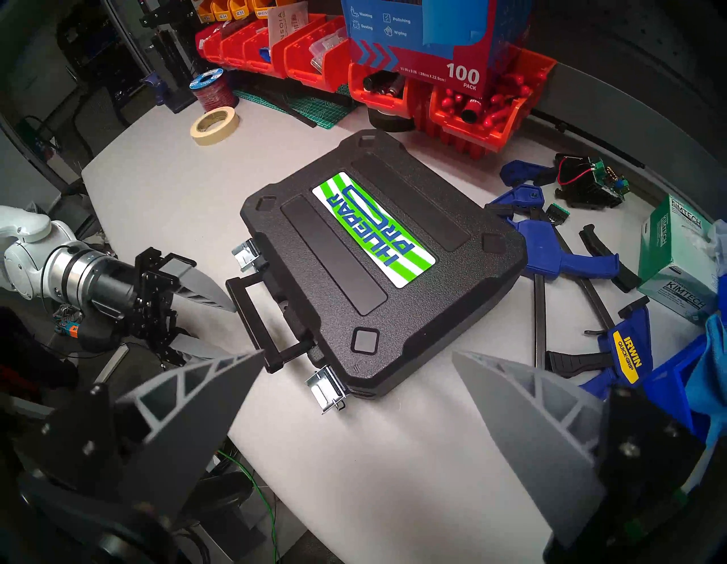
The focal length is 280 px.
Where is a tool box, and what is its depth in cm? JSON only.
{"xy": [379, 263], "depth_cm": 25.0}
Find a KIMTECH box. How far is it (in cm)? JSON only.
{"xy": [453, 44], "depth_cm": 24.0}
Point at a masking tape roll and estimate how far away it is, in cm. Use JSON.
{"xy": [215, 126], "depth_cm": 60.8}
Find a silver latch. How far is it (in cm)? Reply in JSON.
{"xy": [329, 392], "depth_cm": 25.9}
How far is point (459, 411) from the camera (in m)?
0.281
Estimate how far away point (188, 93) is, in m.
0.720
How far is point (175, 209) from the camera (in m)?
0.501
